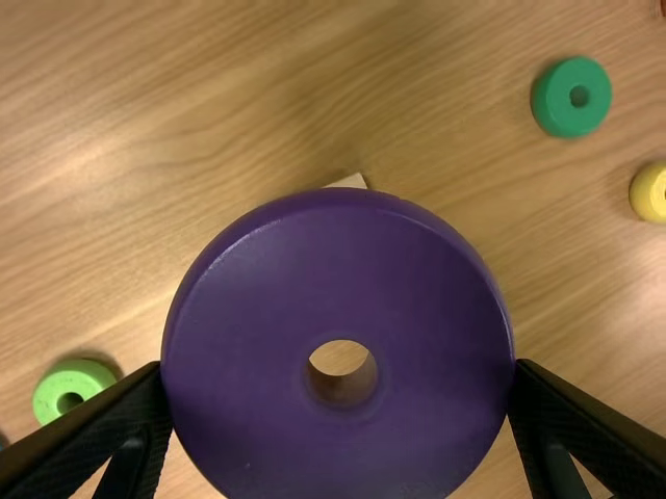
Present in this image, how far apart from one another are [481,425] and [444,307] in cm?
2.8

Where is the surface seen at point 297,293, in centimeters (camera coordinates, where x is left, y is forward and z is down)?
(0.7, 7.7, 0.9)

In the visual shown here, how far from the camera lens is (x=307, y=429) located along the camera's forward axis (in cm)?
8.2

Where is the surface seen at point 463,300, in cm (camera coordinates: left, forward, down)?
(-2.5, 7.9, 1.0)

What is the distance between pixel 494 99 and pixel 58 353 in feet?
1.217

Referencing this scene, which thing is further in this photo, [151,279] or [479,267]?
[151,279]

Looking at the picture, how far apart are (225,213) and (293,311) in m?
0.228

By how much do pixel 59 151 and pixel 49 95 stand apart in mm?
37

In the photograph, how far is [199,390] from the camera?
0.079 meters

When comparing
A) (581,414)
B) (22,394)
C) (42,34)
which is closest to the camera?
(581,414)

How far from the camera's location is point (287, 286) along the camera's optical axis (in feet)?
0.252

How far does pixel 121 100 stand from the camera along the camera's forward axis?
273mm

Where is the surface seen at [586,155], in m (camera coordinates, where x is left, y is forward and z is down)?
(-0.201, 0.325, -0.074)

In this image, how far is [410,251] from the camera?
7.7 cm

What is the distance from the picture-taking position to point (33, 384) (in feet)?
0.938

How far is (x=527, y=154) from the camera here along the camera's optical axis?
0.318 meters

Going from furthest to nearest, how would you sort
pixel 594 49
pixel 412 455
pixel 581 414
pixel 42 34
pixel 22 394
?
pixel 594 49 > pixel 22 394 > pixel 42 34 > pixel 412 455 > pixel 581 414

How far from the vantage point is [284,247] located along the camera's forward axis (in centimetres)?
7.6

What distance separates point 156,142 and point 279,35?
113 millimetres

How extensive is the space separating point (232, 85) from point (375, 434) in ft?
0.861

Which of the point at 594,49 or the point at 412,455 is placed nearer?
the point at 412,455

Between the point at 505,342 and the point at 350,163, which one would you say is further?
the point at 350,163

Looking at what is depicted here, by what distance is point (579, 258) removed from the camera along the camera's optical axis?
33.4 cm
